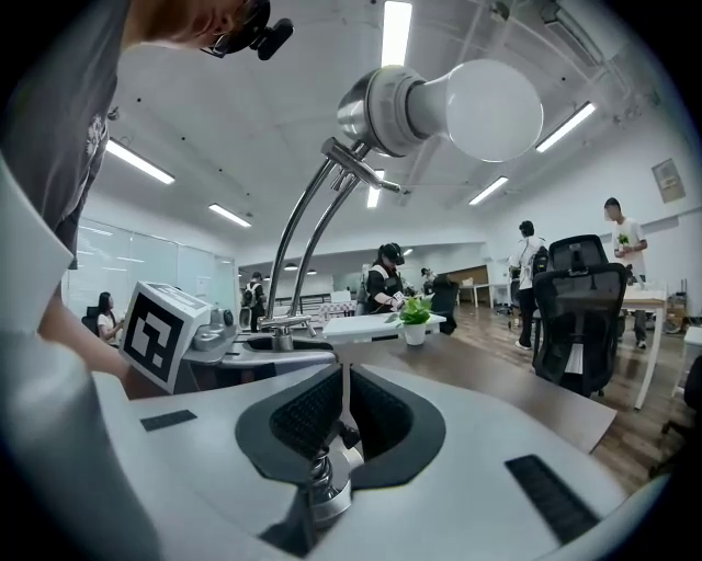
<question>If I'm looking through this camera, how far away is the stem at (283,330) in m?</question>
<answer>~0.16 m</answer>
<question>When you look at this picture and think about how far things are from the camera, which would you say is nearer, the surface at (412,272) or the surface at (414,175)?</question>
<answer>the surface at (414,175)</answer>
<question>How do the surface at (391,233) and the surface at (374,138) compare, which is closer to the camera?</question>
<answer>the surface at (374,138)</answer>
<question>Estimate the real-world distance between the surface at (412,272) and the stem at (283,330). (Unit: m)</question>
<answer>~5.74 m</answer>
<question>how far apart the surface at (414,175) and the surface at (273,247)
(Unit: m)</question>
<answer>~4.08 m</answer>
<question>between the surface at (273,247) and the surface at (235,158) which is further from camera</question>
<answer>the surface at (273,247)</answer>
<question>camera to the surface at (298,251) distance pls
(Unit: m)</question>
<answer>~4.52 m</answer>
